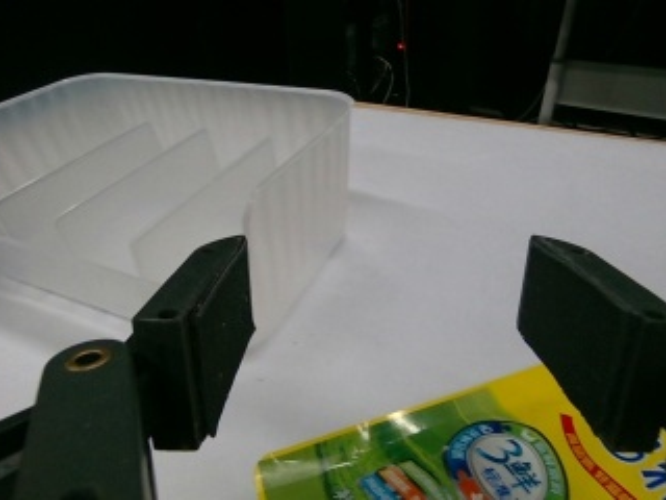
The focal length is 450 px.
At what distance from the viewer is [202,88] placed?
28.6cm

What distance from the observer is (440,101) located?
5.900 feet

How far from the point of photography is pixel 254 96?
0.270m

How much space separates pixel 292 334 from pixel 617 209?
0.239 metres

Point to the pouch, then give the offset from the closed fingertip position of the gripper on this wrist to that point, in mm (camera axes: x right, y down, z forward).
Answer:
(448, 459), offset (27, 65, 41)

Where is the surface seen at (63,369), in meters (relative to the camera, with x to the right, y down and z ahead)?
(-0.038, 0.017, 0.065)

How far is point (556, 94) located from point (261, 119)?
1513 mm

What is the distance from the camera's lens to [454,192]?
338 mm

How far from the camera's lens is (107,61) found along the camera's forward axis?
1.283 metres

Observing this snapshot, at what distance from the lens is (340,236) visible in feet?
0.945

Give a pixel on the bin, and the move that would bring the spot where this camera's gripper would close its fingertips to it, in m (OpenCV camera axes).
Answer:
[165,178], offset (-0.121, -0.053, 0.185)

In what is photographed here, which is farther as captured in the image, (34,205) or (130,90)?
(130,90)

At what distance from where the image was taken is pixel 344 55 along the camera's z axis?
1617 mm

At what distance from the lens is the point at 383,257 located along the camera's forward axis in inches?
11.23

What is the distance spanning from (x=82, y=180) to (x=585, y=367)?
0.989 feet

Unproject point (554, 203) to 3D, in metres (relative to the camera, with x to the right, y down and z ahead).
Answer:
(0.158, -0.033, 0.317)

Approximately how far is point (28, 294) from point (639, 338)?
32.2 cm

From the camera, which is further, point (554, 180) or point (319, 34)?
point (319, 34)
